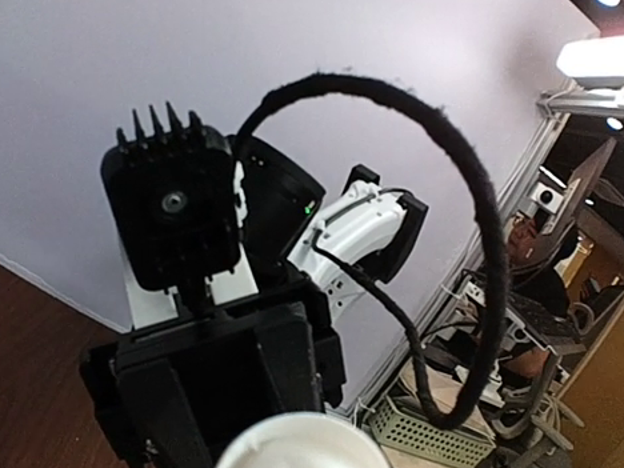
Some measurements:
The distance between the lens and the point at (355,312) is 32 inches.
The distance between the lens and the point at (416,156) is 29 inches.
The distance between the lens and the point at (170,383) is 5 inches.
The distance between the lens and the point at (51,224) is 28 inches.
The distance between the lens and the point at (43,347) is 23 inches.
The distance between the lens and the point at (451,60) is 27 inches.
